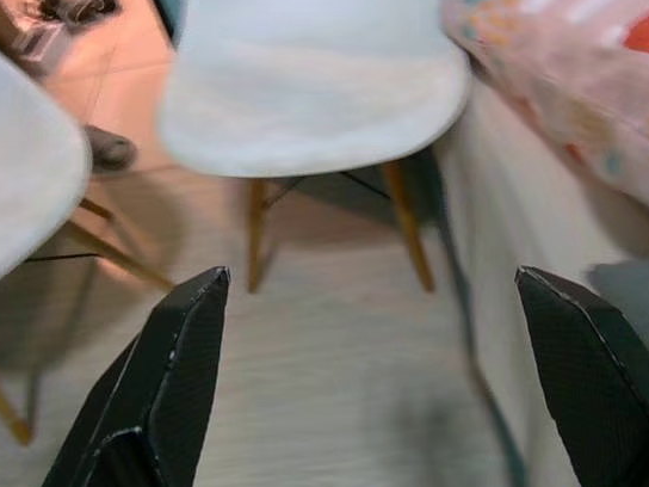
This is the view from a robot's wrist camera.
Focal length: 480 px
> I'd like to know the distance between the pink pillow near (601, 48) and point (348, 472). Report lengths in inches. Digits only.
27.1
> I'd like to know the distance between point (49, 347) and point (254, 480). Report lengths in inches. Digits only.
18.6
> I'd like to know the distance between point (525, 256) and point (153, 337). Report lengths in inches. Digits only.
17.0
